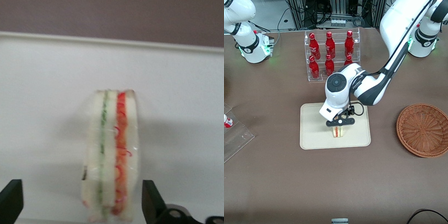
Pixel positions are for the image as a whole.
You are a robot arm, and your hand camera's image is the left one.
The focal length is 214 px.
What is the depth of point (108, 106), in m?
0.24
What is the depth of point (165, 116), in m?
0.28
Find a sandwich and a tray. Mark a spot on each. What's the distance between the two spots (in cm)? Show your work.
Sandwich: pixel (112, 157), depth ≈ 21.8 cm
Tray: pixel (33, 91), depth ≈ 27.2 cm
Difference in the image plane ≈ 12.2 cm
Depth difference = 27.2 − 21.8 = 5.4 cm
Distance = √(difference in the image plane² + depth difference²) = √(12.2² + 5.4²) = 13.3 cm
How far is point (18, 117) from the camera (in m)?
0.28
